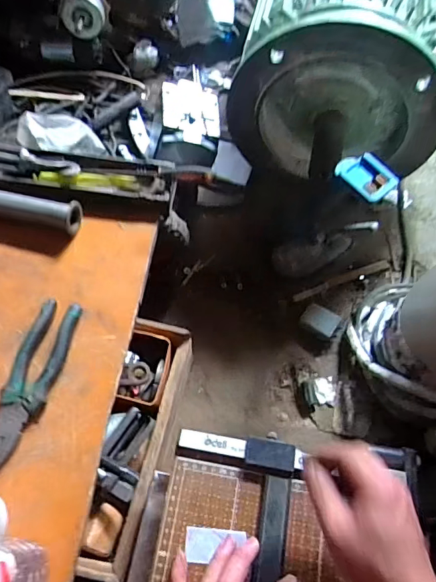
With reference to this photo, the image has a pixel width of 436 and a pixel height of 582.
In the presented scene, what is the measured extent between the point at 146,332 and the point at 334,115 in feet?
1.32

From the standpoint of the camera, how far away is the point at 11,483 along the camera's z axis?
44.8cm

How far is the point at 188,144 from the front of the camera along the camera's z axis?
0.70 metres

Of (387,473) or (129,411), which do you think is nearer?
(387,473)

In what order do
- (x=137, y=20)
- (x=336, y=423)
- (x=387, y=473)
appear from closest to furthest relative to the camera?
(x=387, y=473), (x=336, y=423), (x=137, y=20)

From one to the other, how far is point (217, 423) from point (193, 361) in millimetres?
99

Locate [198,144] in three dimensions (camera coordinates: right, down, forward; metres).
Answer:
(-0.030, -0.229, 0.704)

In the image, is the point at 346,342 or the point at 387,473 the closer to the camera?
the point at 387,473

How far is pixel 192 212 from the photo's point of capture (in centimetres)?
77.3

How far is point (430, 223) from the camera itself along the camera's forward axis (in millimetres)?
724

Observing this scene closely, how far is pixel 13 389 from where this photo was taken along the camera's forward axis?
0.47 m

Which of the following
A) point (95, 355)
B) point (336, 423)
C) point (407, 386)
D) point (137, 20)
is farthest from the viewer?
point (137, 20)

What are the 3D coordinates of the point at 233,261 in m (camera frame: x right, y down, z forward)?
(0.026, -0.050, 0.759)

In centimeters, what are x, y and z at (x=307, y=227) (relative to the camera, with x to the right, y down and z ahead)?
(13.3, -9.4, 67.1)

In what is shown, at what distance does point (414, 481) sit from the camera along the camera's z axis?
462 mm

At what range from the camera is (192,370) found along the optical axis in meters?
0.69

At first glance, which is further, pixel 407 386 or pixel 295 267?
pixel 295 267

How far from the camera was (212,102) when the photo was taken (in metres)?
0.72

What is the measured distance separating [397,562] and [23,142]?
0.71 meters

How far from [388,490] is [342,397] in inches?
12.87

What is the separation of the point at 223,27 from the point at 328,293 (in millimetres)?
534

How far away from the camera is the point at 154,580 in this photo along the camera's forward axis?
42.1cm

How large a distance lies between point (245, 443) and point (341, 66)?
47.4cm
